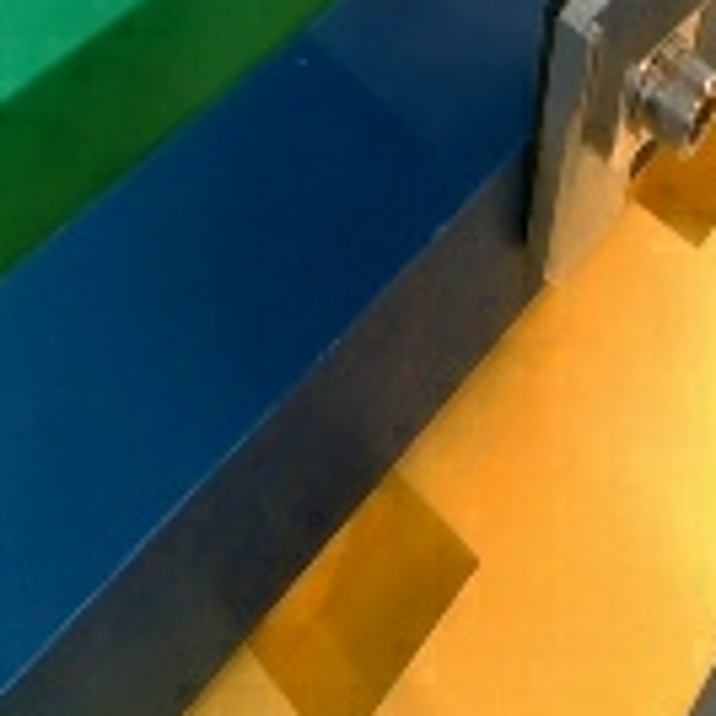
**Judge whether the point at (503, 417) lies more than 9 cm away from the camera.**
yes

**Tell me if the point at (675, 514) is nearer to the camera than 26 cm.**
yes

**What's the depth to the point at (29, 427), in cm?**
approx. 10.1 cm

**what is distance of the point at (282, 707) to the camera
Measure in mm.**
approx. 126 mm

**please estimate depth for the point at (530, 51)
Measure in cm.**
approx. 12.8 cm

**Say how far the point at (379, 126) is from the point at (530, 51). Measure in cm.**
approx. 2.7 cm

